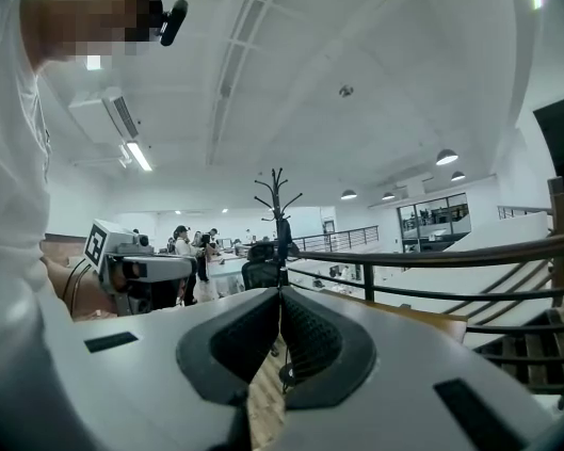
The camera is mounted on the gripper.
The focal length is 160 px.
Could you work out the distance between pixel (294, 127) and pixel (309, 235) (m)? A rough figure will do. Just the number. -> 3.9
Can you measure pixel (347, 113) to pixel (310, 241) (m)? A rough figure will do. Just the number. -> 4.4
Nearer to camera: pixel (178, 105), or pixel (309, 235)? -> pixel (178, 105)
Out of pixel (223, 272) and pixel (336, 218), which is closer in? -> pixel (223, 272)
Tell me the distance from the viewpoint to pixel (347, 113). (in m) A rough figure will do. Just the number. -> 2.9
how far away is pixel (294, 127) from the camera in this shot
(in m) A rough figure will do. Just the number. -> 3.3
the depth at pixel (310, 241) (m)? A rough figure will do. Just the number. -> 6.1
